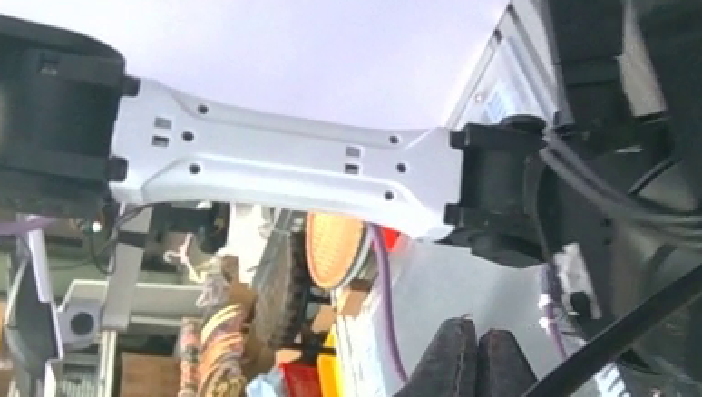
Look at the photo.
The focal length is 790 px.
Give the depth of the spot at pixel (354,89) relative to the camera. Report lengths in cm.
Depth: 83.0 cm.
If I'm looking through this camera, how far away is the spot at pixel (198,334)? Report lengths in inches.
Maybe 161.2 in.
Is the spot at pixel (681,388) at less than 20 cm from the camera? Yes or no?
No
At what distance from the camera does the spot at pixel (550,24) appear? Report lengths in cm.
27.9 cm, roughly.
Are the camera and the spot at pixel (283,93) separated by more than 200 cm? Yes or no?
No
